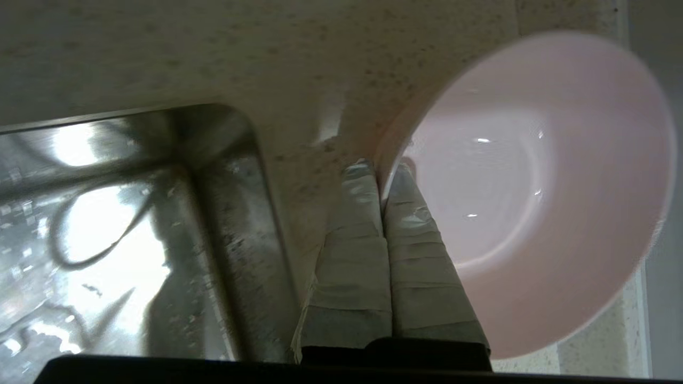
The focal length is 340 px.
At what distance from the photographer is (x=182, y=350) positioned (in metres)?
0.302

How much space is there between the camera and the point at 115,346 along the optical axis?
0.927 feet

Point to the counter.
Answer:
[266,53]
